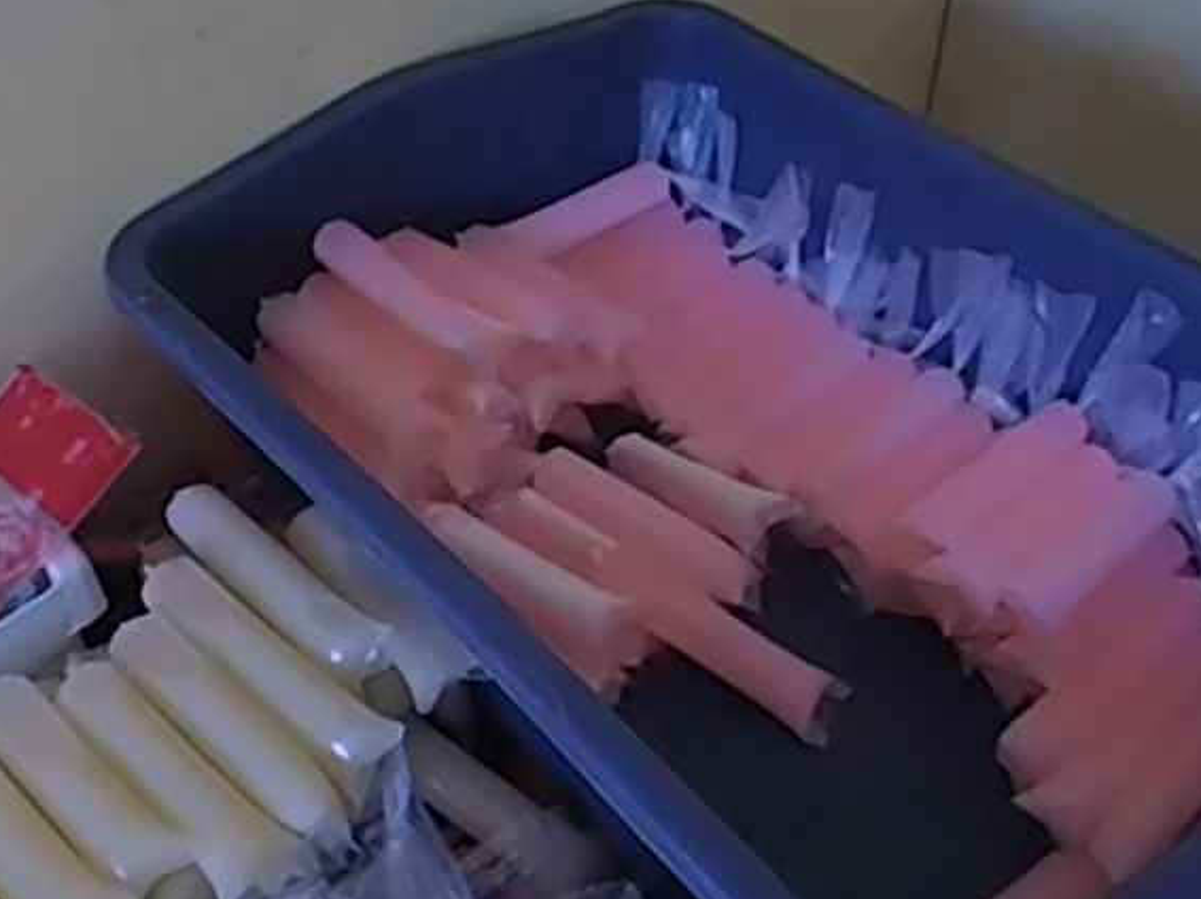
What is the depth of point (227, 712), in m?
0.472
